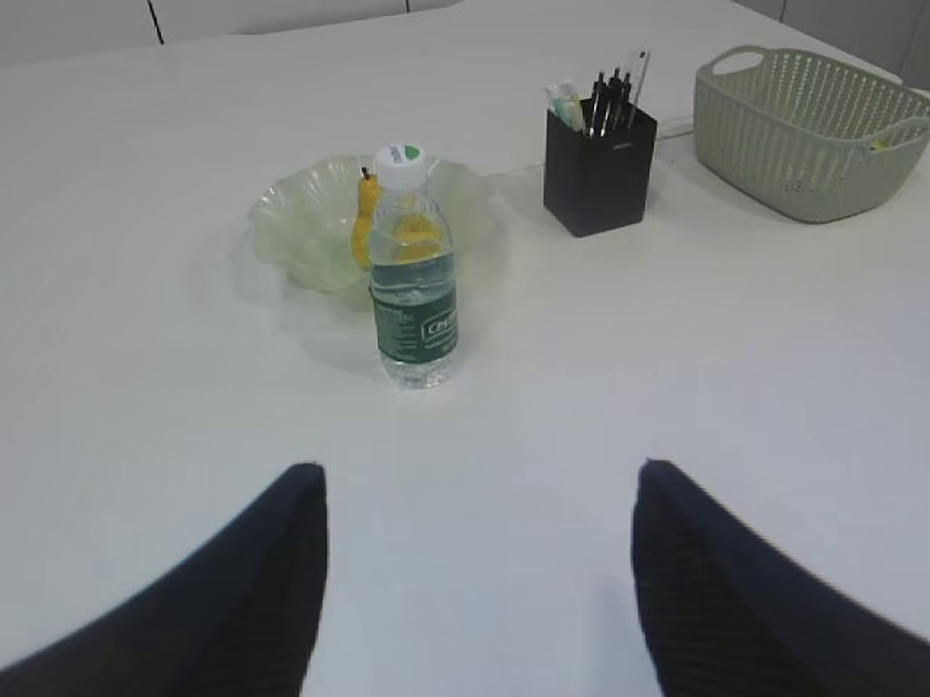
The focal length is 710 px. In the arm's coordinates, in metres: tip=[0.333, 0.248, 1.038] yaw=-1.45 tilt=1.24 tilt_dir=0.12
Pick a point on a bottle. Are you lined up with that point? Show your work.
Bottle: at (411, 240)
Going straight down, the gripper lands: below the image
Gap right in the image ≈ -0.041 m
Gap up in the image ≈ 0.311 m
Image right, in the arm's axes = (cos(yaw), sin(yaw)) = (cos(-1.45), sin(-1.45)) = (0.121, -0.993)
Image up, in the arm's axes = (-sin(yaw), cos(yaw)) = (0.993, 0.121)
Move = gap right × image right + gap up × image up = -0.041 × (0.121, -0.993) + 0.311 × (0.993, 0.121) = (0.304, 0.078) m
New position = tip + move = (0.333, 0.248) + (0.304, 0.078) = (0.637, 0.326) m
Length of the move = √(0.304² + 0.078²) = 0.314 m
Lined up (within 0.02 m)? 0.314 ≥ 0.02, so no
